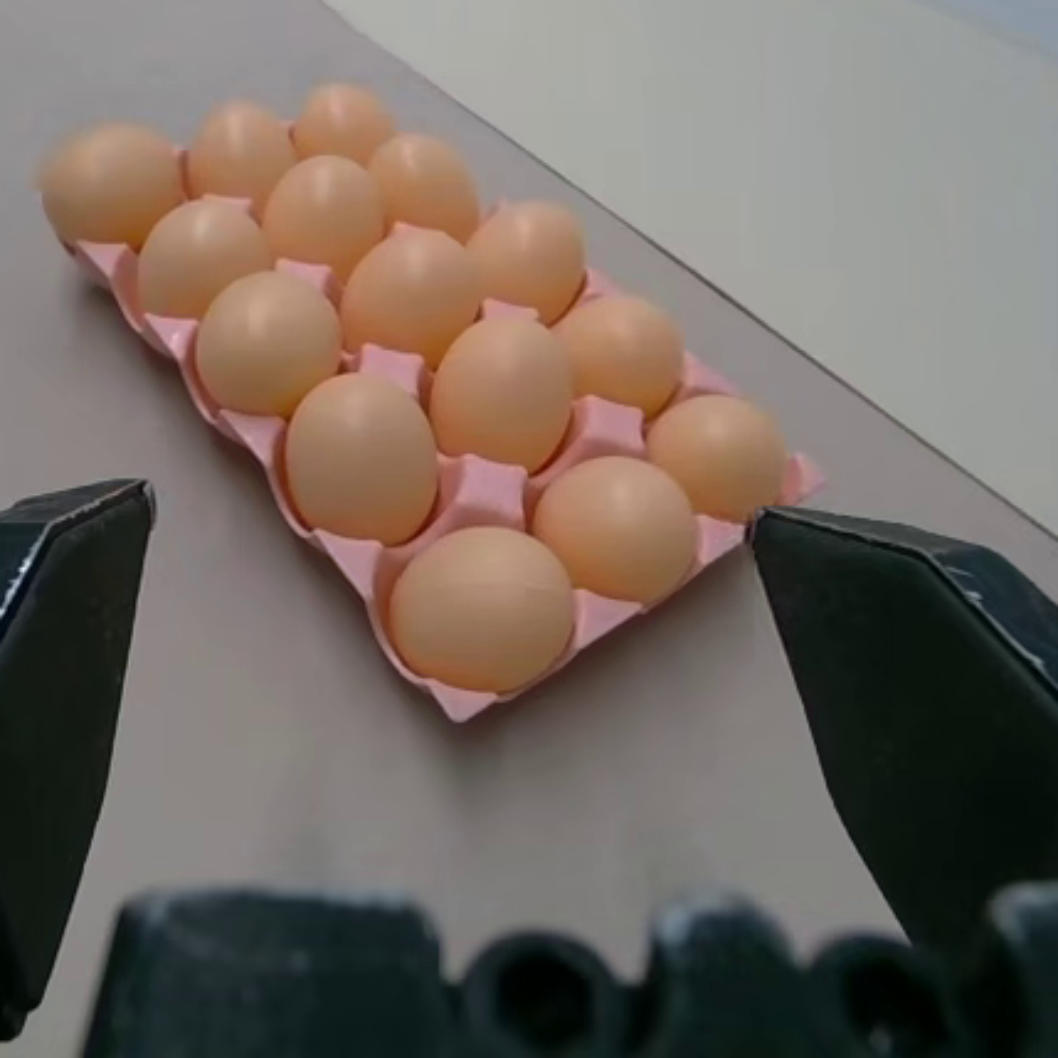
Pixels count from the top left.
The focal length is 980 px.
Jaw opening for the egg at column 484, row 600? Maybe 0.043 m.
